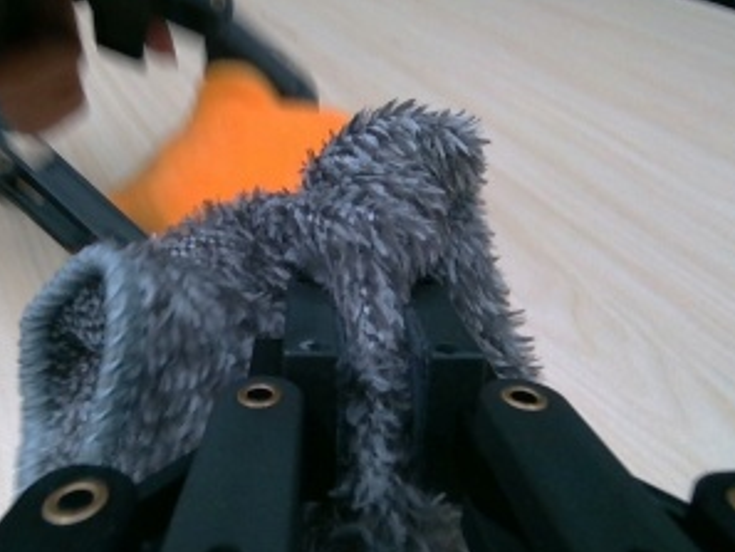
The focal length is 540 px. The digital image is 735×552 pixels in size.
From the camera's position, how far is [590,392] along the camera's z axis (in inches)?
8.31

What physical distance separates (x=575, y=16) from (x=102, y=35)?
405 millimetres

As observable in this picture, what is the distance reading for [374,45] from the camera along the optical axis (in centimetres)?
40.4

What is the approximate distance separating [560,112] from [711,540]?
328mm

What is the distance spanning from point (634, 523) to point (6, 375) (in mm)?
223

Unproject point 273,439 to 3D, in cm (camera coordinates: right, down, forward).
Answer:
(-1.1, 1.9, 6.1)

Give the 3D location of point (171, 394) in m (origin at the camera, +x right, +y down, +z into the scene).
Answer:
(-0.033, 0.020, 0.087)

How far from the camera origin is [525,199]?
0.288 meters

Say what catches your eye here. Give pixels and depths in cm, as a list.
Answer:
- grey fuzzy cloth (327, 280): 9.1 cm

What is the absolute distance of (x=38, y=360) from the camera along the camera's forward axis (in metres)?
0.095

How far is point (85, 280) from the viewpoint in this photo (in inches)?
3.71

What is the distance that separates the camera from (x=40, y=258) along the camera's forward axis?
0.241 m

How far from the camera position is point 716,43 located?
0.419m

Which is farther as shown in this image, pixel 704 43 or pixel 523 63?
pixel 704 43

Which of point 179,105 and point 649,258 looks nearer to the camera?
point 649,258

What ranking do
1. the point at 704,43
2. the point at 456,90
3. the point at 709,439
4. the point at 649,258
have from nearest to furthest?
the point at 709,439 → the point at 649,258 → the point at 456,90 → the point at 704,43

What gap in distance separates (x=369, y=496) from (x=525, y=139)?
0.285m

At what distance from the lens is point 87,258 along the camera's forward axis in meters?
0.093
